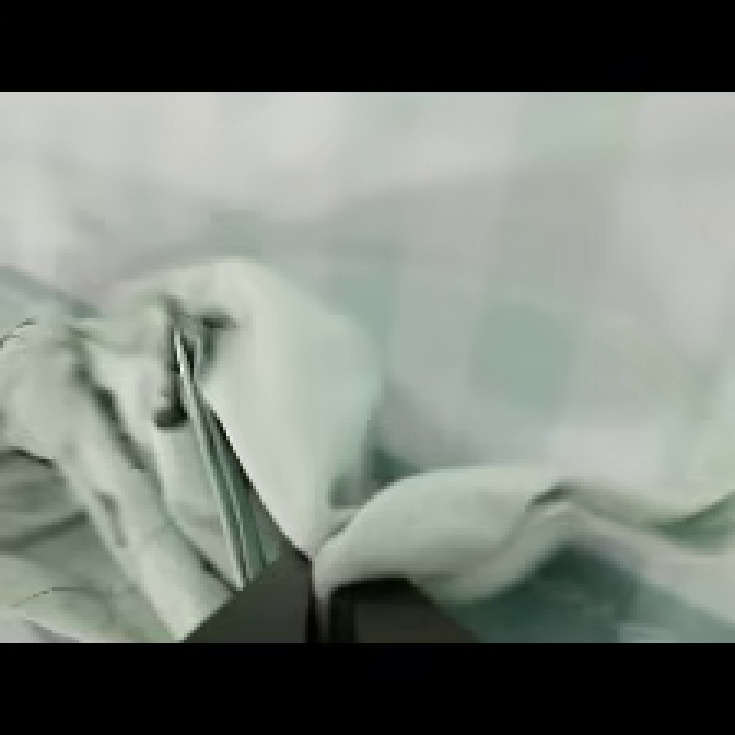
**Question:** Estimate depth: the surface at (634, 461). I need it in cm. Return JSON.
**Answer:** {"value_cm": 26.3}

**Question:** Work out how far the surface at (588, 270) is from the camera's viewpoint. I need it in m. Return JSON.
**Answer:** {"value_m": 0.258}

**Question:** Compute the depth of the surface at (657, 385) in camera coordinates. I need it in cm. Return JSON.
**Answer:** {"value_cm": 25.3}

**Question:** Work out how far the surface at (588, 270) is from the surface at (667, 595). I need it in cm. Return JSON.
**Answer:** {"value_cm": 11.8}

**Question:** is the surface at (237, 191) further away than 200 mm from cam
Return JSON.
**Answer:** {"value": true}

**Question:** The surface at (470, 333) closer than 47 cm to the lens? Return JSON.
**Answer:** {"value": true}

